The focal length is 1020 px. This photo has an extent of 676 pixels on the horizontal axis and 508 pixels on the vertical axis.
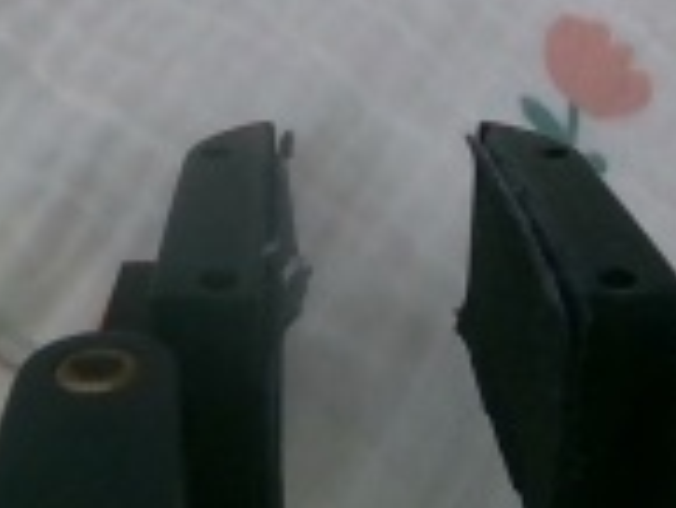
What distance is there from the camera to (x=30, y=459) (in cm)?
6.2

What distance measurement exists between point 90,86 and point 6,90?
1.0 cm

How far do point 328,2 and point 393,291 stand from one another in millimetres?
42

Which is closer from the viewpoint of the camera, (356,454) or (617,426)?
(617,426)

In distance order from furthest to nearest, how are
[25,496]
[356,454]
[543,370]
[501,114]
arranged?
[501,114] → [356,454] → [543,370] → [25,496]

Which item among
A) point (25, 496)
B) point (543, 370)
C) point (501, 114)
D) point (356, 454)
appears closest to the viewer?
point (25, 496)

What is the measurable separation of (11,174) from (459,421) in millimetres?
60

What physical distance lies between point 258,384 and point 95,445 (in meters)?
0.02

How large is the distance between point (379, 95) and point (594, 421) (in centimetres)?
6.8

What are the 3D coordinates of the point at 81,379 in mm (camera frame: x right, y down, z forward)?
(-18, 9, 71)

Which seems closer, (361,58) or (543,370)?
(543,370)

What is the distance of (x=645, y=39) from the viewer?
0.15 metres

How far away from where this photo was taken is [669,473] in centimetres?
7.9

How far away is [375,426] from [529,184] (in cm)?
4.2

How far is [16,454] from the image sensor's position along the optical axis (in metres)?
0.06

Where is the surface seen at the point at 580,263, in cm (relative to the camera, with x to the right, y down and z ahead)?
(1.8, 0.1, 7.8)

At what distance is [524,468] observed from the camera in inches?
3.41

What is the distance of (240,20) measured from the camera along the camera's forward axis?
0.13 m

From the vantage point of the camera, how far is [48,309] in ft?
0.37

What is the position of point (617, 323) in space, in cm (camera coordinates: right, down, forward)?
(2.0, 0.5, 7.5)

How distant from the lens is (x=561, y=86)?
145mm

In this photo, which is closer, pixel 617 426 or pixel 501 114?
pixel 617 426

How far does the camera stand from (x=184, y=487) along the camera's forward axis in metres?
0.07
